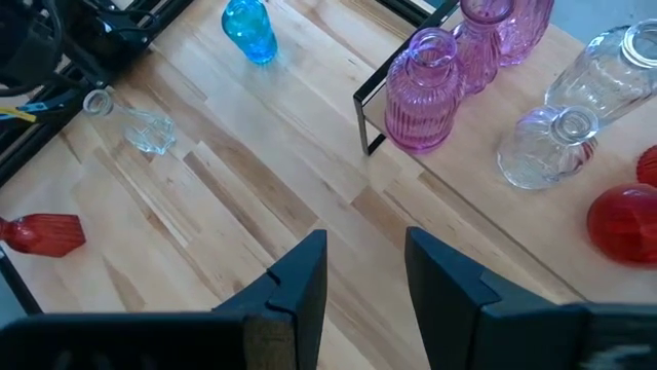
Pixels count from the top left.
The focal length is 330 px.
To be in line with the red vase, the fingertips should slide 8.3 in to the right.
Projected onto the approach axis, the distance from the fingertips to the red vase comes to 5.2 in.
